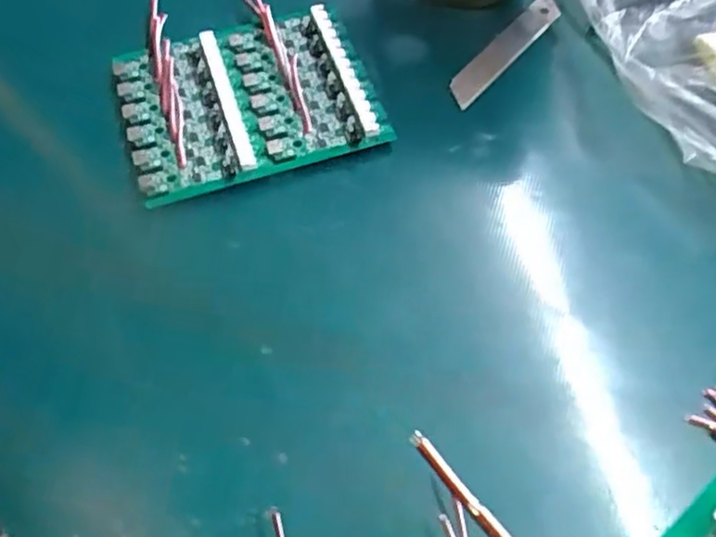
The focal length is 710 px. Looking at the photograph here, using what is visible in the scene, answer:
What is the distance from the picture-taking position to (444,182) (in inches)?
13.75

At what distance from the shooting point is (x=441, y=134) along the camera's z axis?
359 millimetres

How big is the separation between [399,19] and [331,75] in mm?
78

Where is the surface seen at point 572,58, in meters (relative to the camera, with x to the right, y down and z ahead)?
(0.120, -0.117, 0.388)

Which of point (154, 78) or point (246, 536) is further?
point (154, 78)

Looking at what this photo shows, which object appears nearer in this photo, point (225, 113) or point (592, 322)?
point (225, 113)

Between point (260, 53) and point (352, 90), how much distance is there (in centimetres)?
6.1

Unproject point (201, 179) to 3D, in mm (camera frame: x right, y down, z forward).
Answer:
(-76, -43, 344)

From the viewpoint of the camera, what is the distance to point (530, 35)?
383 mm

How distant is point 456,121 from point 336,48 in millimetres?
76

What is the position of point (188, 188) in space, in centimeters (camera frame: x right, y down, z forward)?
(-8.1, -3.8, 33.9)

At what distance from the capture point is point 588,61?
0.39m

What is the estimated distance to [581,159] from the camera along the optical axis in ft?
1.28

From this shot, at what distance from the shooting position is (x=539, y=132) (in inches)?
14.92

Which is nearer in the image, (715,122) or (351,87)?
(715,122)

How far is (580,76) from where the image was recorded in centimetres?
38.9

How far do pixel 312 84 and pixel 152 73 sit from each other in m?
0.09

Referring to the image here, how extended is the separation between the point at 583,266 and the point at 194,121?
0.771ft

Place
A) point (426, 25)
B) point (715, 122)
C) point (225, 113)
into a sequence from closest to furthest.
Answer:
1. point (715, 122)
2. point (225, 113)
3. point (426, 25)

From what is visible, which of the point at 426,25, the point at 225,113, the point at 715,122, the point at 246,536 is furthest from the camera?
the point at 426,25

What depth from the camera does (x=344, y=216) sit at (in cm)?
33.8

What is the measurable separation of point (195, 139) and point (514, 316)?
0.583ft

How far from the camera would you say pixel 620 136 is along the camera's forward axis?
1.284ft
